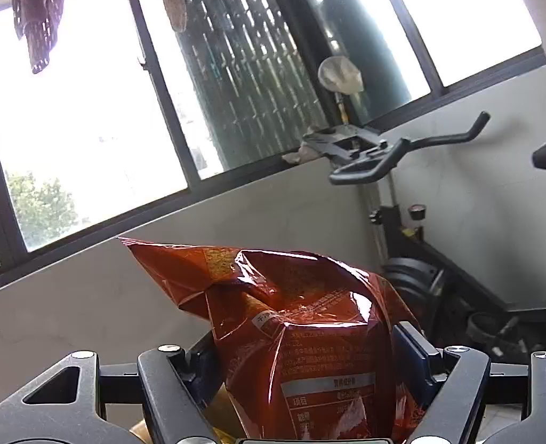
If I drew a straight line from pixel (x=85, y=225) to pixel (x=150, y=227), how long would it be in feet? No need to be exact.
1 ft
I'd like the distance from the camera to pixel (x=150, y=227). Measure in feet. No need to be exact.
4 ft
How far away from the viewer does pixel (x=85, y=225) sit?
(1) 3 ft
(2) 7 ft
(3) 4 ft
(4) 2 ft
3
How far into the scene is pixel (x=172, y=179), counting from the camera?
(1) 5 ft
(2) 9 ft
1
Which is closer: pixel (x=281, y=359), pixel (x=94, y=96)?
(1) pixel (x=94, y=96)
(2) pixel (x=281, y=359)
2
How far away from the viewer does pixel (x=386, y=232) sit?
(1) 8 ft
(2) 1 ft
(3) 2 ft
(4) 4 ft
4
How much distance lies between pixel (x=386, y=232) and pixel (x=94, y=96), point to point?
(1) 4 ft
(2) 6 ft
(3) 2 ft
1
